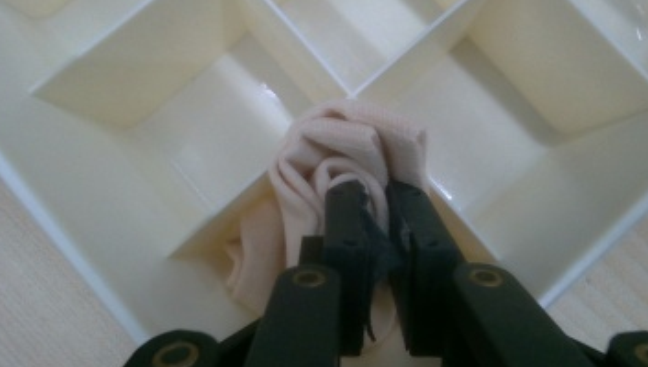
1. What's the range from the camera to the spot at pixel [481, 166]?
The distance from the camera to the spot at pixel [481, 166] is 152mm.
2. Which is closer to the camera if you compare the spot at pixel [584, 76] and the spot at pixel [608, 239]?
The nearer to the camera, of the spot at pixel [584, 76] and the spot at pixel [608, 239], is the spot at pixel [608, 239].
3. Compared with the spot at pixel [147, 360], is the spot at pixel [498, 250] farther from the camera? (yes/no)
Yes.
4. distance camera the spot at pixel [178, 98]
From the viewpoint of this photo, the spot at pixel [178, 98] is 156mm away.
5. Please compute the straight-line distance between the spot at pixel [481, 166] and the spot at pixel [498, 250].
The spot at pixel [498, 250] lies at a distance from the spot at pixel [481, 166] of about 33mm.
